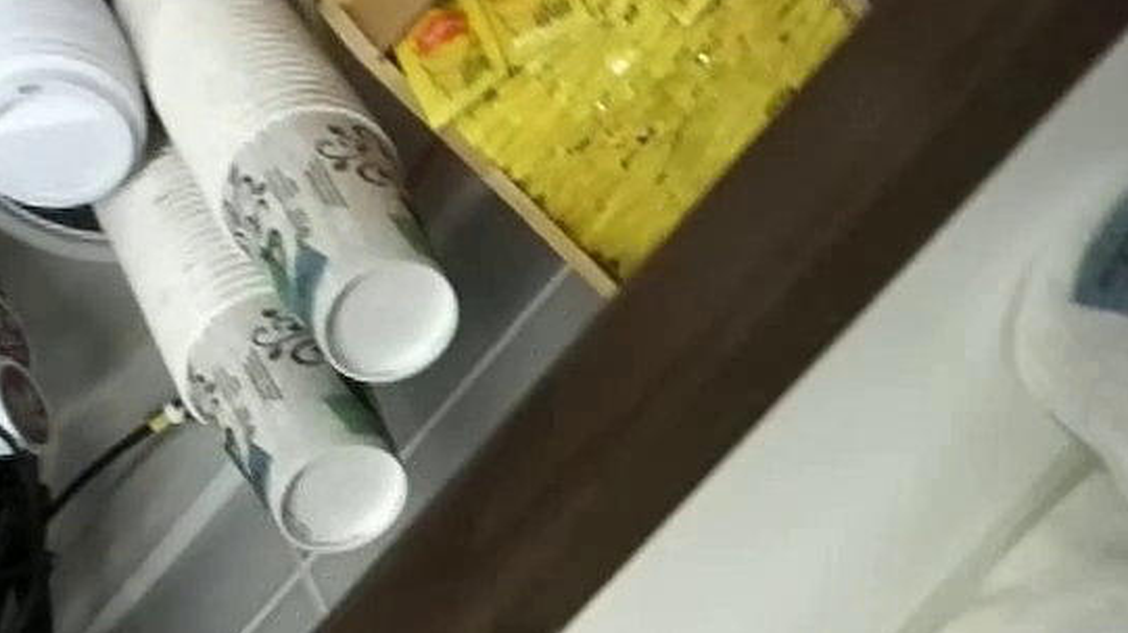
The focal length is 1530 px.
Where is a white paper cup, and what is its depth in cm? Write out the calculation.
Location: (316, 212)
Endpoints: (264, 128), (440, 354)
Size in pixels = sqrt((440 - 264)**2 + (354 - 128)**2) = 286 px
True size ~ 13.0 cm
Distance = focal length * true size / size in pixels = 1530 * 13.0 / 286 = 69.5 cm
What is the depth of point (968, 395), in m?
0.328
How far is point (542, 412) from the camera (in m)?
0.338
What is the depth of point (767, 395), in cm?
30.5
